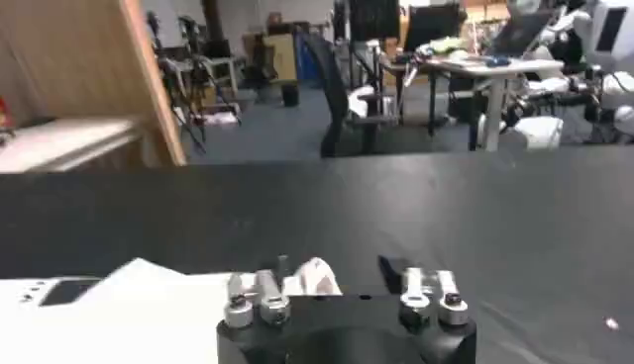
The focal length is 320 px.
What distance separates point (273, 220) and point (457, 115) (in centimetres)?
372.0

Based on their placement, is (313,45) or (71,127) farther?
(313,45)

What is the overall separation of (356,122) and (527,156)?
0.961m

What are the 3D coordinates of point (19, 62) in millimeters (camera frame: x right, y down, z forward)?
(-1198, -494, 1279)

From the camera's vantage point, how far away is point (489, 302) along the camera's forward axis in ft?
0.788

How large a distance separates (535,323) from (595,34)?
1.713 meters

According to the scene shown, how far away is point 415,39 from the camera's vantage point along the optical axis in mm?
3289

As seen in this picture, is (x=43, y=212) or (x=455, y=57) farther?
(x=455, y=57)

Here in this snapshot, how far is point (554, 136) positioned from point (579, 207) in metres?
2.497

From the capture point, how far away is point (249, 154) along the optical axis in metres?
3.313

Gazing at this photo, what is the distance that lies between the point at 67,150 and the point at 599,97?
5.347 ft

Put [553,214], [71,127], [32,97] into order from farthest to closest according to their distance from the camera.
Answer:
1. [32,97]
2. [71,127]
3. [553,214]

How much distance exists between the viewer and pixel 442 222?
343mm

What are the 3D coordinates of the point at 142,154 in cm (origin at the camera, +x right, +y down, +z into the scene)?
(-64.9, -11.6, 117.7)

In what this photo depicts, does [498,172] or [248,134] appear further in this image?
[248,134]

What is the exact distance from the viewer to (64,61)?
1294mm

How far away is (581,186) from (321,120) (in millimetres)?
4090

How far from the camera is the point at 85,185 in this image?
21.48 inches

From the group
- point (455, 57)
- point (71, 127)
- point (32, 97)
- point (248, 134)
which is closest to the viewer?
point (71, 127)

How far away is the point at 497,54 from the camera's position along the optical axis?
155.3 cm

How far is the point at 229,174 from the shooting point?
0.530 m

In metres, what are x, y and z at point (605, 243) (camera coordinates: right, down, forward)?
(0.258, 0.052, 0.287)

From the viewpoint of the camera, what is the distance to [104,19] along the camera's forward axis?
4.107ft
